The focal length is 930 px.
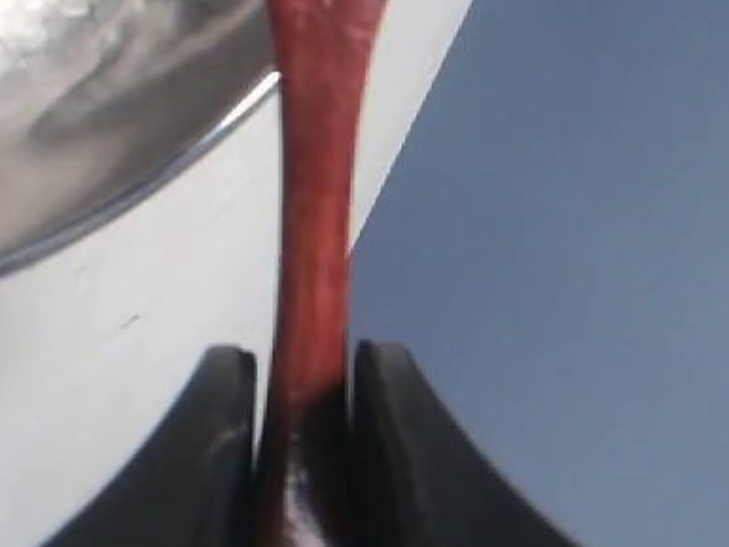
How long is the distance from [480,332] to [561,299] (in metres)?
0.049

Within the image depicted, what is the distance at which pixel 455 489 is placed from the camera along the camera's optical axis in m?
0.086

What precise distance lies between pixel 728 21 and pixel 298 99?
1.040ft

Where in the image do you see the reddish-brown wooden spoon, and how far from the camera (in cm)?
(311, 70), 9.0 cm

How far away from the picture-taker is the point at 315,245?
0.097 m

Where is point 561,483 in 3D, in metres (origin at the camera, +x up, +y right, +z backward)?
(-0.103, 0.097, -0.489)

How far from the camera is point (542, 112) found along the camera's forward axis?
1.343 ft

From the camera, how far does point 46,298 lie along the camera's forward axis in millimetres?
264

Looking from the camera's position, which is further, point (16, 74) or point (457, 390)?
point (457, 390)

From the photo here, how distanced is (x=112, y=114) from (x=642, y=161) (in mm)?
314

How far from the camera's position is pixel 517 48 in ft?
1.316

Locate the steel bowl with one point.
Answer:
[71,231]

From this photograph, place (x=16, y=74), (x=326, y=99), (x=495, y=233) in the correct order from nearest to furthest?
1. (x=326, y=99)
2. (x=16, y=74)
3. (x=495, y=233)

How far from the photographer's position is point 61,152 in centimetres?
11.9

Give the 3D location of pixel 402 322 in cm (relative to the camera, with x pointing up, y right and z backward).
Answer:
(-2.5, 2.0, -49.8)

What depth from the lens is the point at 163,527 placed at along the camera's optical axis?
3.08 inches

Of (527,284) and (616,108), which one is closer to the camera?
(616,108)

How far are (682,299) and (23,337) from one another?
0.278 meters

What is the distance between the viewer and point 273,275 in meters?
0.414
